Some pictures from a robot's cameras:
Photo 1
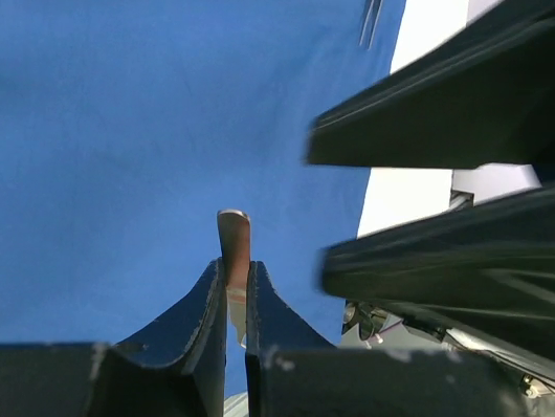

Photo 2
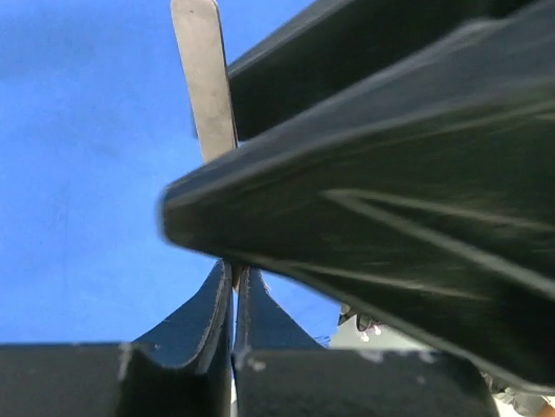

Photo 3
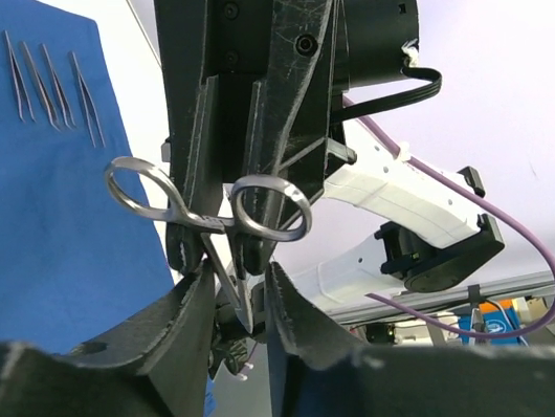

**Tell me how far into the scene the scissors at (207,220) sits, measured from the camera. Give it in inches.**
4.9 inches

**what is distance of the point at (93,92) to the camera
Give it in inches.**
21.9 inches

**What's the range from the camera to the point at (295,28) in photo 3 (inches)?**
5.7 inches

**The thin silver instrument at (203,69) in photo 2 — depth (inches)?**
3.5 inches

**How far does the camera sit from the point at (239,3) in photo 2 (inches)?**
13.2 inches

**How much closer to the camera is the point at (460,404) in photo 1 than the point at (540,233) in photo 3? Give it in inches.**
30.2 inches

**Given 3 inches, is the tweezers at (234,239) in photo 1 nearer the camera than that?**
No

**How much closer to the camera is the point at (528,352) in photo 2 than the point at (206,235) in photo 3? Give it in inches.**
2.1 inches

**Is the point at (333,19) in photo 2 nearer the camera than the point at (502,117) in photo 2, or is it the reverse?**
The point at (502,117) in photo 2

